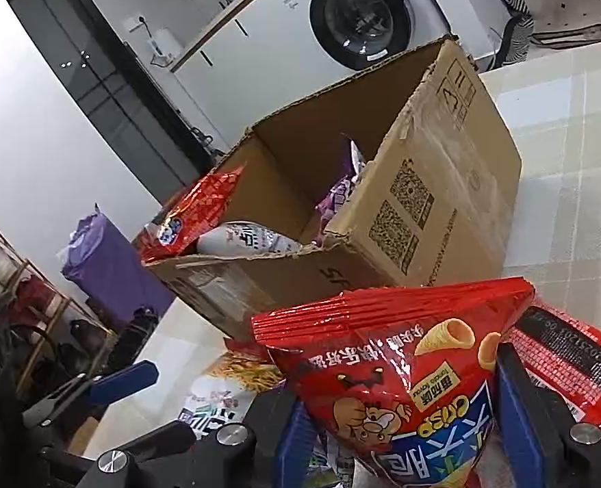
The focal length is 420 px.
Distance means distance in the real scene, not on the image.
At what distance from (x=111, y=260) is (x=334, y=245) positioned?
1.556m

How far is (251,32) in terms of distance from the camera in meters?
2.598

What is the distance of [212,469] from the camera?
0.071 metres

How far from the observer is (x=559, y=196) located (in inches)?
8.41

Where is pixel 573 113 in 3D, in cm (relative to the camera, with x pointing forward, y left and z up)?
(26.1, -20.3, 10.4)

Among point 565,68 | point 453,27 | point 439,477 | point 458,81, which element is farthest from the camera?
point 453,27

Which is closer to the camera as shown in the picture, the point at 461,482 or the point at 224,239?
the point at 461,482

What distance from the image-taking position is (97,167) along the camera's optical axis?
1962 millimetres

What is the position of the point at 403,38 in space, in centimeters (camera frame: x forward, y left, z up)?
(200.4, -49.6, 110.1)

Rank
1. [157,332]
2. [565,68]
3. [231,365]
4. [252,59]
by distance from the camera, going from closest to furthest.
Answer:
[231,365]
[565,68]
[157,332]
[252,59]

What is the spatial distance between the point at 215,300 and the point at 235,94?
316.8 centimetres

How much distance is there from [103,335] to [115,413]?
1.252 m

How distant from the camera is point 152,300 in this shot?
1.623m

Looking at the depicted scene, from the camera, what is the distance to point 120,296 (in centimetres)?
151.2

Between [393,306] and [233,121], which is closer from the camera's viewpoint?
[393,306]

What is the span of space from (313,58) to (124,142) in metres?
1.651

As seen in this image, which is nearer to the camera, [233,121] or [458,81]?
[458,81]

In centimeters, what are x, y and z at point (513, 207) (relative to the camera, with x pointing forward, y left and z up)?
(21.8, -12.0, 2.2)

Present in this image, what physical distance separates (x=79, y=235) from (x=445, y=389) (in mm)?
1684

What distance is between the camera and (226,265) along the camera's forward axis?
0.186 metres

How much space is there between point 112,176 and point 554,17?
2.655 meters

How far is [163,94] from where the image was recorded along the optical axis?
3.299 metres

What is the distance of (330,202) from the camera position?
21.4cm
